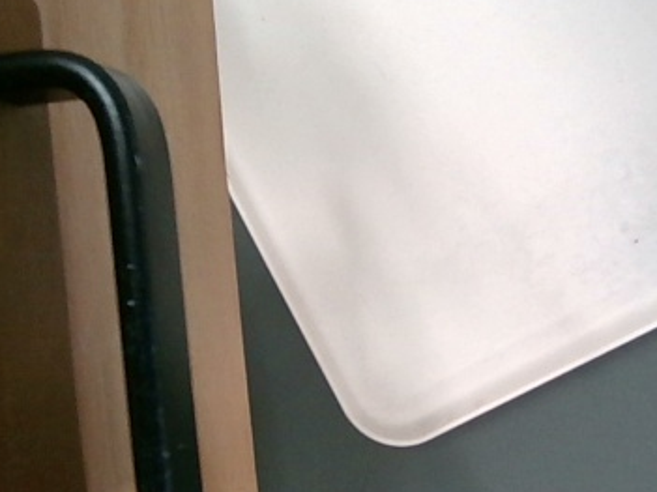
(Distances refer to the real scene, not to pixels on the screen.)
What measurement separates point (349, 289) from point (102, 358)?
24.4cm

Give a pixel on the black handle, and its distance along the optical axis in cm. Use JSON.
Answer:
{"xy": [150, 384], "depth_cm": 12.9}

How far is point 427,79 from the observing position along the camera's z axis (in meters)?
0.392

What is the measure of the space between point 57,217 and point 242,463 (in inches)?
3.72

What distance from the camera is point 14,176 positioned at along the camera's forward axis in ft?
0.511

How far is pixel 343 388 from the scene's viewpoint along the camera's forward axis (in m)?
0.411

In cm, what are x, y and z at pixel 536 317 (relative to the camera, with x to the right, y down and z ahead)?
(11.2, 3.8, 37.6)

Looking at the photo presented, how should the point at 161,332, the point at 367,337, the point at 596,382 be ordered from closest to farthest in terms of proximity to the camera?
1. the point at 161,332
2. the point at 596,382
3. the point at 367,337

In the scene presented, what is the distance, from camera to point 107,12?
0.642ft

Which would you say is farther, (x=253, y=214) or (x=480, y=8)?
(x=253, y=214)

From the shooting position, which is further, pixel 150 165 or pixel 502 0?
pixel 502 0

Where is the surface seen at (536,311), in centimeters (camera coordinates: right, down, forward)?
(11.2, 3.5, 37.6)

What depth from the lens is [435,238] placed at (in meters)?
0.393

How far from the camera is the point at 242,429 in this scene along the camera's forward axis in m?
0.223

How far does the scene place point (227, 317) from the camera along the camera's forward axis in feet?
0.744

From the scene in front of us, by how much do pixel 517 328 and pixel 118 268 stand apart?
0.285 meters

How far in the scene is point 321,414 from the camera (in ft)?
1.374

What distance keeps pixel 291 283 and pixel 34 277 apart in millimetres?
266
